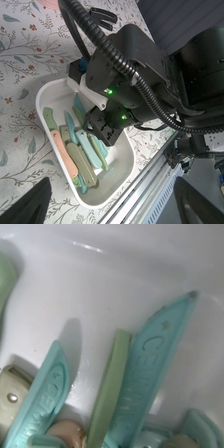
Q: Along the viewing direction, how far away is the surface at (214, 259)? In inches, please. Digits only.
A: 3.2
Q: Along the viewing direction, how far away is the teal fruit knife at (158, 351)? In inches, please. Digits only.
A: 3.2
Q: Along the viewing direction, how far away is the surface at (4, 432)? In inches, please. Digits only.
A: 3.6
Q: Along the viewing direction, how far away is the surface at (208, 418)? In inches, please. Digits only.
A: 3.6
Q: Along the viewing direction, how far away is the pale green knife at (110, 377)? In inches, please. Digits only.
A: 3.3
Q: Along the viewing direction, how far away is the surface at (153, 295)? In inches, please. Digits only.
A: 3.3
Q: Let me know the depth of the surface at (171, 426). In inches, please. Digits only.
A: 3.8
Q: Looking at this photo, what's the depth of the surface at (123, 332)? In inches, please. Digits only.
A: 3.4
